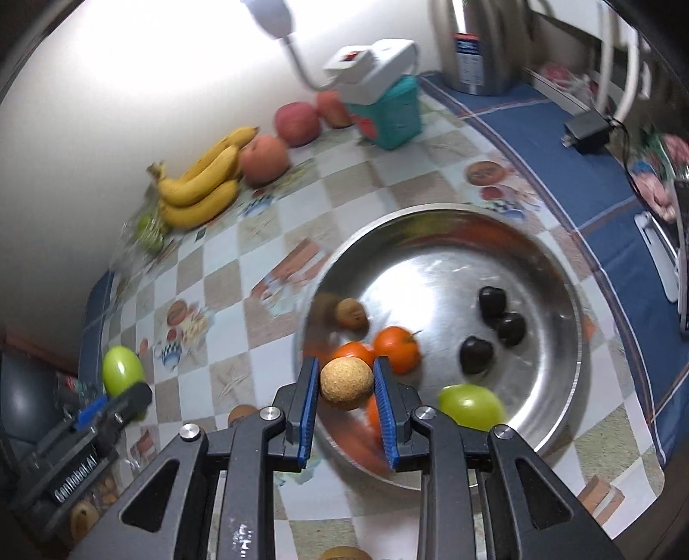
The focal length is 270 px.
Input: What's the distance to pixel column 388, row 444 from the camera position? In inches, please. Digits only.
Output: 2.9
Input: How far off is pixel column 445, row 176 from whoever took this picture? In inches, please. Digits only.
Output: 10.0
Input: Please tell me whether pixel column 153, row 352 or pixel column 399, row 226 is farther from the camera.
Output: pixel column 153, row 352
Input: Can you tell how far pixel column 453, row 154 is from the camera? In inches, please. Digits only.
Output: 10.3
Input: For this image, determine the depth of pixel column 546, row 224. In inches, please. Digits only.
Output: 7.7
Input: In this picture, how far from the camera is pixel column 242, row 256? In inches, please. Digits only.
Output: 12.3
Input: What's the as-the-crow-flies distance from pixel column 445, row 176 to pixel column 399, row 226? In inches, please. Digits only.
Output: 3.9
